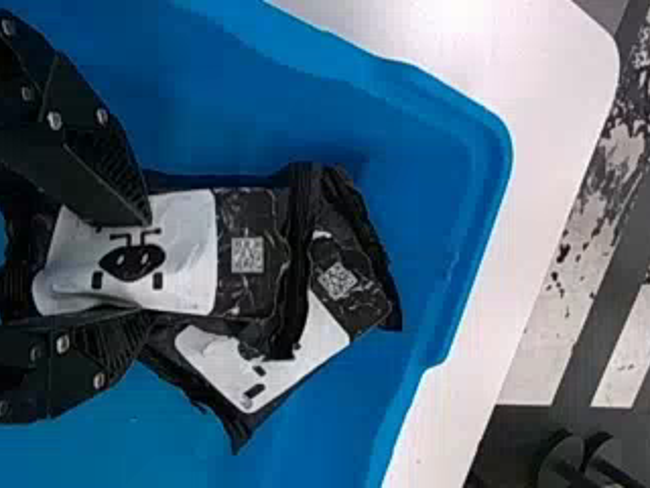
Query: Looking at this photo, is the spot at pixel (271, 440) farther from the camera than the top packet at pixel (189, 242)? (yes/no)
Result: Yes.
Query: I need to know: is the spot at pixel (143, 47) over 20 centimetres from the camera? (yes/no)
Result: No.
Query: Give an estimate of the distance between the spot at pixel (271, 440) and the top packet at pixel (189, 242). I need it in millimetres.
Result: 164 millimetres.
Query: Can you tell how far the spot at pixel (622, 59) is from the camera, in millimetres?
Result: 1586 millimetres.
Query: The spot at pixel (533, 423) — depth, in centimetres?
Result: 194.2 centimetres.
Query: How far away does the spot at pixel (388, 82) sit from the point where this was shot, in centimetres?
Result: 16.9 centimetres.
